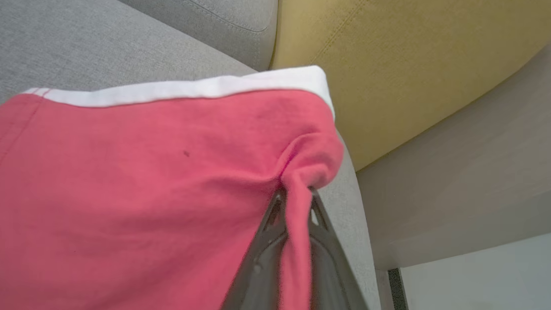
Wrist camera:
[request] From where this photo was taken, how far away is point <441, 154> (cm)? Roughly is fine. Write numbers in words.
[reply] Forty-five centimetres
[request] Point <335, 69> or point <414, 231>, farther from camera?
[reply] Point <414, 231>
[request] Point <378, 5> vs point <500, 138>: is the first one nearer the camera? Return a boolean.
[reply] True
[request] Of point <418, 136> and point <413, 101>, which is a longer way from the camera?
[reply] Point <418, 136>
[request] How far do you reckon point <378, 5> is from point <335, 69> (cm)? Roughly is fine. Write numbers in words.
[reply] Ten centimetres
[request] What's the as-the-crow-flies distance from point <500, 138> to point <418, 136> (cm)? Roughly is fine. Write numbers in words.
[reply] Fifteen centimetres
